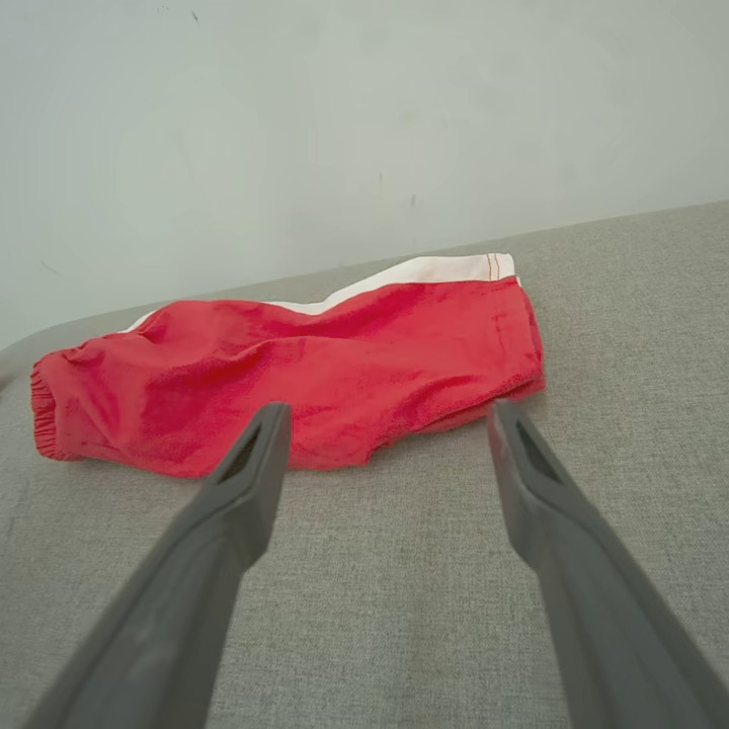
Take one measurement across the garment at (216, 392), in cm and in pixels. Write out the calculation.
Physical size: about 28.3 cm
Endpoints: (35, 425), (538, 334)
Apparent size = sqrt((538 - 35)^2 + (425 - 334)^2) = 511 px
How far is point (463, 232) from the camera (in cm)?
59.6
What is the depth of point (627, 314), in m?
0.279
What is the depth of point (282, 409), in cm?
10.0
